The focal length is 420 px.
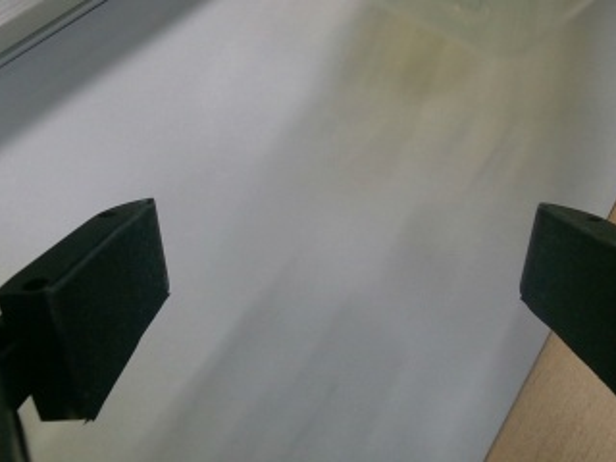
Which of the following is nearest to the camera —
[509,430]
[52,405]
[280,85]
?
[52,405]

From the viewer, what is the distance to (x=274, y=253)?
0.147m

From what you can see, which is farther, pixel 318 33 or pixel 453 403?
pixel 318 33

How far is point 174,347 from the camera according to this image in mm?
132

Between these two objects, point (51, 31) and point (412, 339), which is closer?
point (412, 339)

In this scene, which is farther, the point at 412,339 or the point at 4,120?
the point at 4,120

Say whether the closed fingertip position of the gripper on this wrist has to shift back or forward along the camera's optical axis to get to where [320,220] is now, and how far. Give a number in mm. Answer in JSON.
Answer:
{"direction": "forward", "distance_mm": 41}

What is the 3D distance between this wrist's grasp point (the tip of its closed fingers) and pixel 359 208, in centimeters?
4.5

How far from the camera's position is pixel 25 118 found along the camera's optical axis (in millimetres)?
180

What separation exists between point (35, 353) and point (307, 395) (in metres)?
0.077

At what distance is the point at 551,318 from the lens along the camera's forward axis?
0.288ft

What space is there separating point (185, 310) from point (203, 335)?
11 millimetres

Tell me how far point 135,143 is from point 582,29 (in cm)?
21.5

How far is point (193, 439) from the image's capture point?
0.119 metres

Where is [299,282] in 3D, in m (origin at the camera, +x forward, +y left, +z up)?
(0.142, 0.003, -0.017)

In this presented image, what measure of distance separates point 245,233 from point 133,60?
0.109m

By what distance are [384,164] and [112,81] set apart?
0.418 feet

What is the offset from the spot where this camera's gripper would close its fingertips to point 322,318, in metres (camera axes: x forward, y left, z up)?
(0.024, 0.007, -0.026)

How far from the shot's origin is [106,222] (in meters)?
0.087

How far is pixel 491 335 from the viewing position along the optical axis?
0.430ft

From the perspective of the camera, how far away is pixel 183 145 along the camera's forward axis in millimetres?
171

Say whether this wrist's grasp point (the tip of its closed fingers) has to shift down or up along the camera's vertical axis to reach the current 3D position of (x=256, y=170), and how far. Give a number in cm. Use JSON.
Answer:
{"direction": "up", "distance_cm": 2.6}

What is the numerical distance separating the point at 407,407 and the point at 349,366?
0.020 meters

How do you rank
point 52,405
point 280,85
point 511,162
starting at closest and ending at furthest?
1. point 52,405
2. point 511,162
3. point 280,85

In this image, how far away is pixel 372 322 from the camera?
5.28 inches

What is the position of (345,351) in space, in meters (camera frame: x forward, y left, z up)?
(0.130, -0.012, -0.038)

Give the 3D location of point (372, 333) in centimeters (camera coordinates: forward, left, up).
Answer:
(13.2, -2.1, -3.3)
